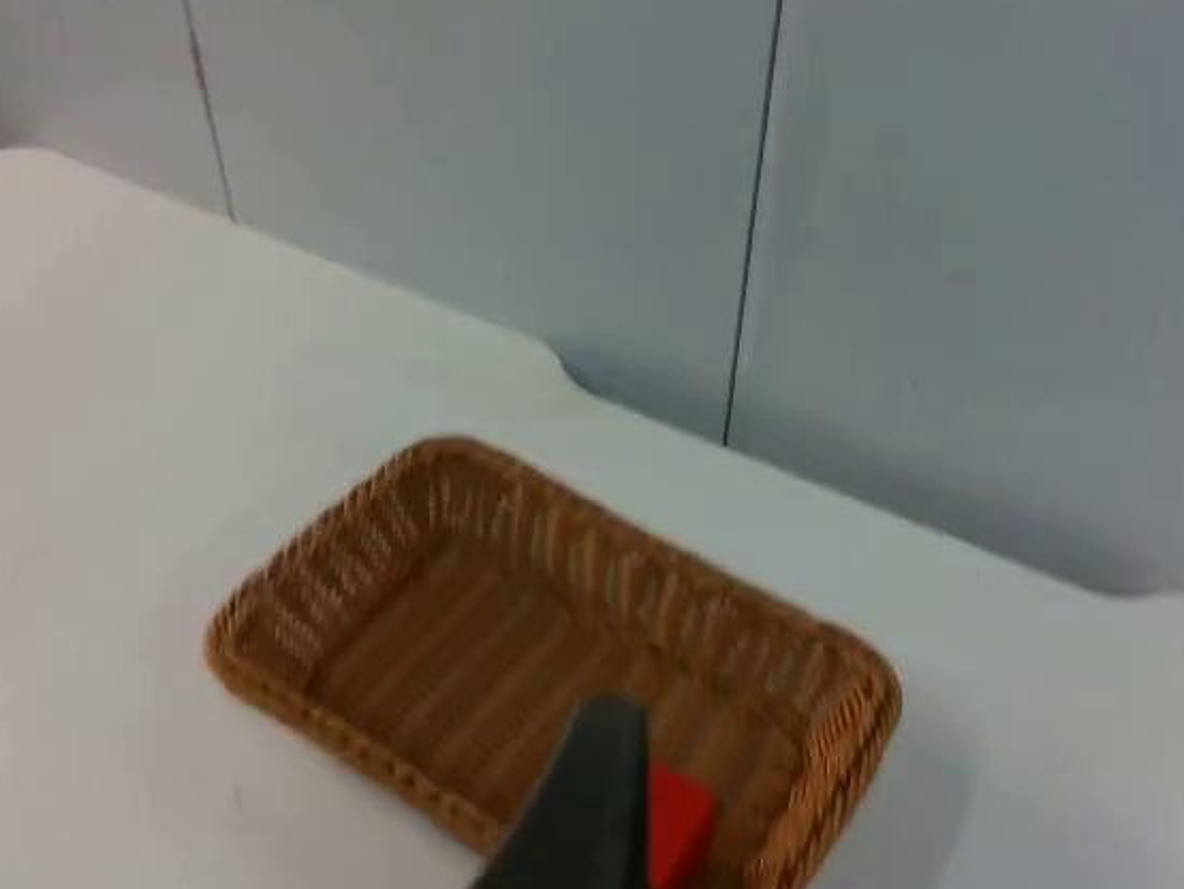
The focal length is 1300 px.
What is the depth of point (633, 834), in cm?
8.9
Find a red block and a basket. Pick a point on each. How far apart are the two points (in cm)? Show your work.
Red block: pixel (680, 804), depth ≈ 55.4 cm
Basket: pixel (428, 633), depth ≈ 68.3 cm
Difference across the image ≈ 13.8 cm
Depth difference = 68.3 - 55.4 = 12.9 cm
Straight-line distance = √(difference across the image² + depth difference²) = √(13.8² + 12.9²) = 18.9 cm
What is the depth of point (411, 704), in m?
0.651
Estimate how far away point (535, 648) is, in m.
0.680
